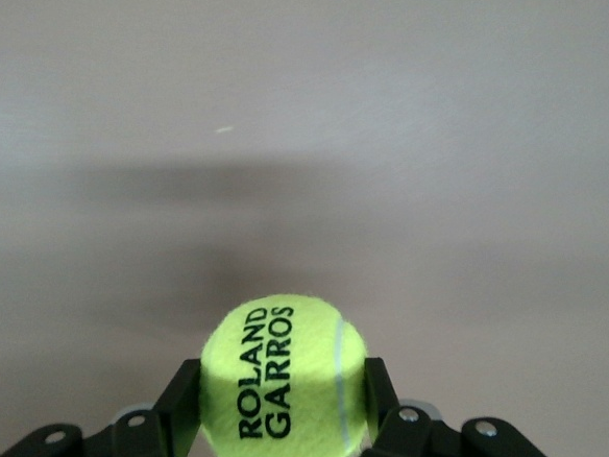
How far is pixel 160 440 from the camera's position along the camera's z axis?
10.3cm

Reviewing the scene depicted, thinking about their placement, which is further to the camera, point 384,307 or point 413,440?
point 384,307

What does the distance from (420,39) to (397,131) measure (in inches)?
2.63

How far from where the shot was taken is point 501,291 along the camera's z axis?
319 mm

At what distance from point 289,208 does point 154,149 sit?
0.109 meters

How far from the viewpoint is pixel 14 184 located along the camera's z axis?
306 mm

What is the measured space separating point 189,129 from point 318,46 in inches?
4.40

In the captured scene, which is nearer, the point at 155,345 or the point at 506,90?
the point at 506,90

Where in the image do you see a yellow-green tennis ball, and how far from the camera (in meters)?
(284, 385), 0.124 meters

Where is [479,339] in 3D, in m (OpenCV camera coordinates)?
(0.143, 0.091, 0.326)

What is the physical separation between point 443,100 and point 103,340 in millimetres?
325

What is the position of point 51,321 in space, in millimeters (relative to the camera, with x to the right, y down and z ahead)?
(-204, 75, 325)

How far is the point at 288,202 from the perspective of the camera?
30.7cm

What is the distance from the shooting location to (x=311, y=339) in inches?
5.22

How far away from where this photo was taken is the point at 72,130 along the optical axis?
299 mm

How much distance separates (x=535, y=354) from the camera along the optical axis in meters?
0.329

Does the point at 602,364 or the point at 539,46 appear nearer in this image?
the point at 539,46

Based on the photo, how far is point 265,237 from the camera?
31.2cm
